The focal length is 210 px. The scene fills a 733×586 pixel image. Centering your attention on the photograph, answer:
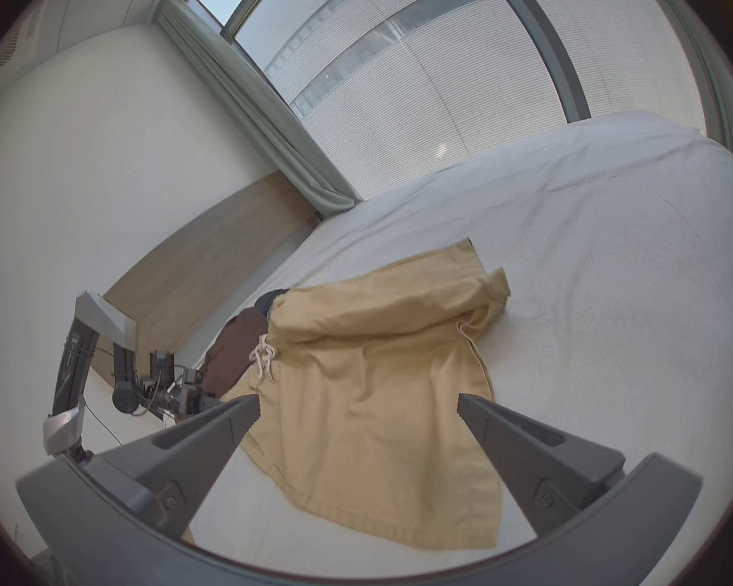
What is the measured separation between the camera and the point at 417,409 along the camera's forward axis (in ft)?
0.643

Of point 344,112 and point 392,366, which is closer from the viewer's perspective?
point 392,366

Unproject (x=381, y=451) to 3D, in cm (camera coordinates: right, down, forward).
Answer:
(1.6, 15.4, 17.9)

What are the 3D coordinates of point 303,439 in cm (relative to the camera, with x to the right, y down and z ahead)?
(-7.4, 17.5, 21.9)

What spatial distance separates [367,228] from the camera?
0.724 meters

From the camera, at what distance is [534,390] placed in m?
0.146

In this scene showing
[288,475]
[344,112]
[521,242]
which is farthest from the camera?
[344,112]

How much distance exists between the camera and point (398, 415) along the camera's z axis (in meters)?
0.202

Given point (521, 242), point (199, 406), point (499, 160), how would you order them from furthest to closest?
point (499, 160)
point (199, 406)
point (521, 242)

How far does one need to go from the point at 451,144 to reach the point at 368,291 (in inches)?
40.13

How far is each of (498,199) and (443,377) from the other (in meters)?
0.417

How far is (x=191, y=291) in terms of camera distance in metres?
0.771

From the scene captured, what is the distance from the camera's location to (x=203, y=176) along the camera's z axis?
0.875 m

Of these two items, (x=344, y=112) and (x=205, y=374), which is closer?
(x=205, y=374)

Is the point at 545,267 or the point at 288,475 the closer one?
the point at 288,475

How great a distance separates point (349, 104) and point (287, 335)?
1.247 m

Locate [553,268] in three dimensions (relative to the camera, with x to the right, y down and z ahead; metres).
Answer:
(0.231, -0.029, 0.214)

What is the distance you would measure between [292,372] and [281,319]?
116 mm

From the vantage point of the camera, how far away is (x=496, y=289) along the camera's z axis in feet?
0.605

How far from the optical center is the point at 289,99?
0.975 metres

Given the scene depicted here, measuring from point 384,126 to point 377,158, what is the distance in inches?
7.35

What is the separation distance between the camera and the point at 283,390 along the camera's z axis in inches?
12.02

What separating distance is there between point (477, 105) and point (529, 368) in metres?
1.178
